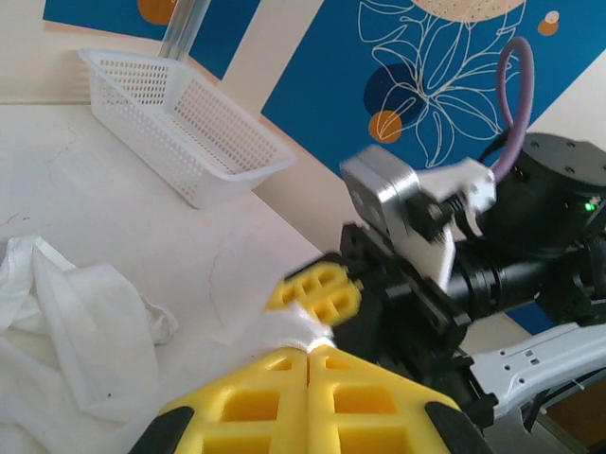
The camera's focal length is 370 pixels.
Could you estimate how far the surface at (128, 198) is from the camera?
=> about 55.9 centimetres
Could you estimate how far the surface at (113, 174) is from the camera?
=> about 57.7 centimetres
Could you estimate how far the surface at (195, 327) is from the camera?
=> about 45.7 centimetres
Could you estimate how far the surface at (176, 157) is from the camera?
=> about 57.9 centimetres
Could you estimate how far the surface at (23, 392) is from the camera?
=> about 27.1 centimetres
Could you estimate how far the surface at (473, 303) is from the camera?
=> about 22.3 centimetres
